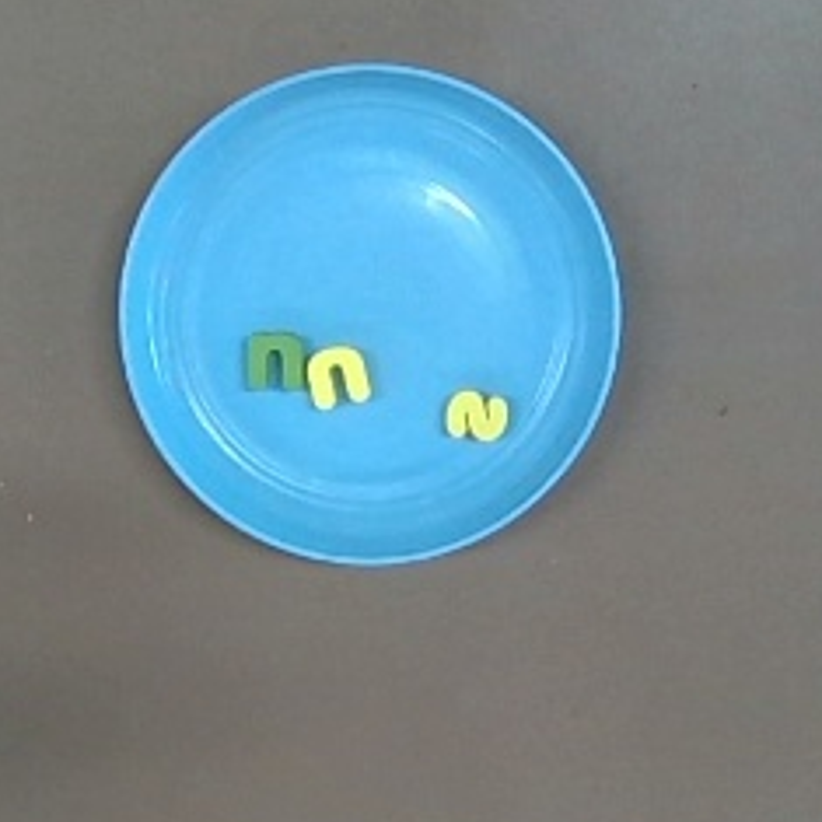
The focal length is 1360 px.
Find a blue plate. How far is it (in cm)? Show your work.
Position in the image: (383, 211)
Opposite edges: (339, 67), (401, 560)
Span in the image = √((401 - 339)² + (560 - 67)²) = 497 px
True span ≈ 19.8 cm
Depth = focal length · true span / span in the image = 1360 · 19.8 / 497 = 54.2 cm
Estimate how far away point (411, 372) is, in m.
0.558
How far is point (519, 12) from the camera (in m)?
0.540
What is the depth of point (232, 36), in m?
0.543
